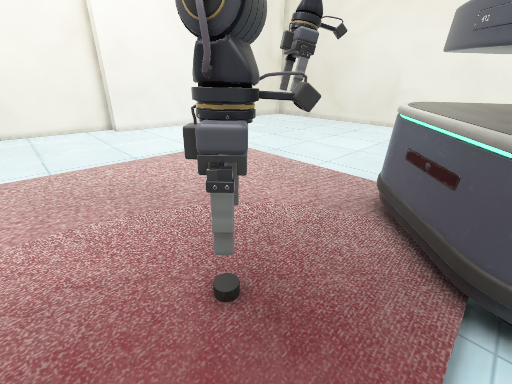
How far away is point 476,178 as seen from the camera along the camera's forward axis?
0.328 m

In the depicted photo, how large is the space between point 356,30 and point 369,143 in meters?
1.208

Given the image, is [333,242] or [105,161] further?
[105,161]

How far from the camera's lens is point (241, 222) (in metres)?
0.556

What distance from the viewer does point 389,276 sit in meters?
0.406

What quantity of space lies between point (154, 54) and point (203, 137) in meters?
1.803

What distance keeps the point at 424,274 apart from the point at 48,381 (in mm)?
519

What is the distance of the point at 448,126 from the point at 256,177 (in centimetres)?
53.6

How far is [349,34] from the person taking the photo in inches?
82.39

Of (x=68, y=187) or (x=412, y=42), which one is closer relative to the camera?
(x=68, y=187)

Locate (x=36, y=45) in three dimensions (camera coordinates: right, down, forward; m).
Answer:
(-1.182, -0.789, 1.344)

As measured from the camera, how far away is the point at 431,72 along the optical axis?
1.774 m

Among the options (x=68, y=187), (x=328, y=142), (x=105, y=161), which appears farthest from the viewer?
(x=328, y=142)

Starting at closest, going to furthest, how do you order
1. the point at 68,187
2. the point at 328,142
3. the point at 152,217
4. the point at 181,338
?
the point at 181,338, the point at 152,217, the point at 68,187, the point at 328,142

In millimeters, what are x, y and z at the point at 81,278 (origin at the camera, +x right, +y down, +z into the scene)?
(-273, 135, 390)

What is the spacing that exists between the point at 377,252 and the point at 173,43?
1886 millimetres

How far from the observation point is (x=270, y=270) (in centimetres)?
41.5

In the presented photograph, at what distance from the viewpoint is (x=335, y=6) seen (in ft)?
6.931

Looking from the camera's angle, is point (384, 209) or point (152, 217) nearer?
point (152, 217)

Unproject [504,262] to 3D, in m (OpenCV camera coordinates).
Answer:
(0.300, 0.085, 0.301)

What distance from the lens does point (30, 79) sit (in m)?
1.366

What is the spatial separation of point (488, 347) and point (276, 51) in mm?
2759

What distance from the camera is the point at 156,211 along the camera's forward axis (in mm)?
596
